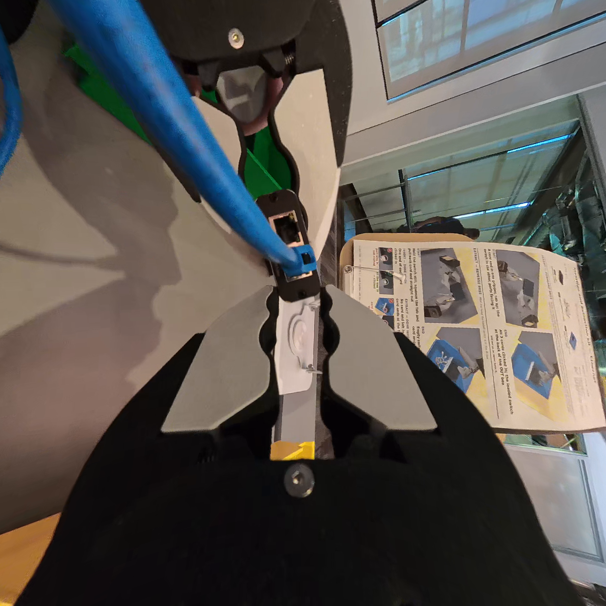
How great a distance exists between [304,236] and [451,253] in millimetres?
387

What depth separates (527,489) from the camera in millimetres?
2936

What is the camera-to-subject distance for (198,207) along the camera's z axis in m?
0.32

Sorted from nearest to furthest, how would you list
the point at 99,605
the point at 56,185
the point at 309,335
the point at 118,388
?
the point at 99,605
the point at 56,185
the point at 118,388
the point at 309,335

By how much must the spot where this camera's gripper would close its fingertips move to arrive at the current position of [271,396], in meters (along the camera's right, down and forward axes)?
(-0.007, 0.033, -0.073)

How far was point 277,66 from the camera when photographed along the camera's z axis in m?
0.11

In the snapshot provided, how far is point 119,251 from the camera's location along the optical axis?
0.23 metres

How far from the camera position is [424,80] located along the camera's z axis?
8.758 ft

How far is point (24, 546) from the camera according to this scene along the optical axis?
0.15 m

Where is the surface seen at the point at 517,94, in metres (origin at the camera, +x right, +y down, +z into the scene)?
(2.086, -2.027, 2.476)

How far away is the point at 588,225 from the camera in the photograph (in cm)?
280.6

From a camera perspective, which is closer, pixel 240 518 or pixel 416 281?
pixel 240 518

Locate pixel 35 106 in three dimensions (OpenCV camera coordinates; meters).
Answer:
(-0.199, -0.146, 0.189)

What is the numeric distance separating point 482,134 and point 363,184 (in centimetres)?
153.0

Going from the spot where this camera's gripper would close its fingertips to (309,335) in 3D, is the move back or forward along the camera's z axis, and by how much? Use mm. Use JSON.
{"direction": "forward", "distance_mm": 435}

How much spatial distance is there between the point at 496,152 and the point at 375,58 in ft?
7.56

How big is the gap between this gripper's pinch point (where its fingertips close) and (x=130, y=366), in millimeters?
195

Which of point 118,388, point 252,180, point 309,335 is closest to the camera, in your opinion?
point 118,388

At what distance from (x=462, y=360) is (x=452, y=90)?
139.30 inches

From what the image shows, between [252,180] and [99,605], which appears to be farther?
[252,180]

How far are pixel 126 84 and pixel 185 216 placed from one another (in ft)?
0.99

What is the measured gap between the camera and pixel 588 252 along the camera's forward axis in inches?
111.87

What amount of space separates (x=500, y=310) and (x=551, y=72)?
357.6 centimetres

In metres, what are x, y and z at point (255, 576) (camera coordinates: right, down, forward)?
(-0.007, 0.042, 0.039)

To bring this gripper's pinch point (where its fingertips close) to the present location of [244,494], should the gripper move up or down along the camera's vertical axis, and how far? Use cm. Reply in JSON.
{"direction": "down", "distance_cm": 4.3}

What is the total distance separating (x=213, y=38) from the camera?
0.10 meters

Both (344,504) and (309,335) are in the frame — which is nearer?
(344,504)
